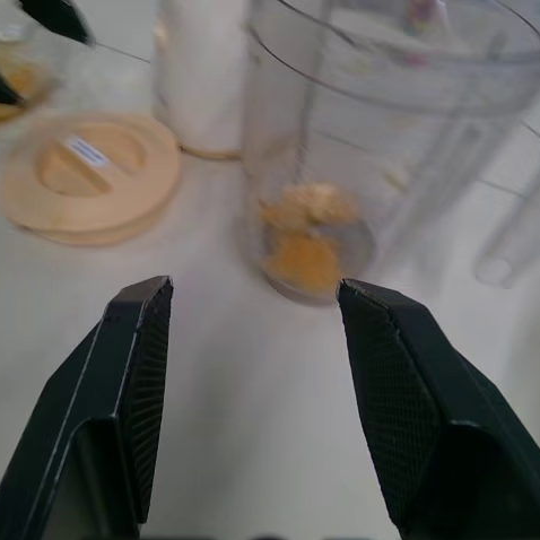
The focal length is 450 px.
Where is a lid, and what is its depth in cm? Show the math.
Location: (90, 180)
Endpoints: (0, 178), (179, 178)
Size in pixels = 179 - 0 = 179 px
Physical size ≈ 12.5 cm
Depth = focal length * physical size / size in pixels = 450 * 12.5 / 179 = 31.4 cm
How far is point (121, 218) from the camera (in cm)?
30.0
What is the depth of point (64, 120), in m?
0.351
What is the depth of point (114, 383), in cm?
6.1
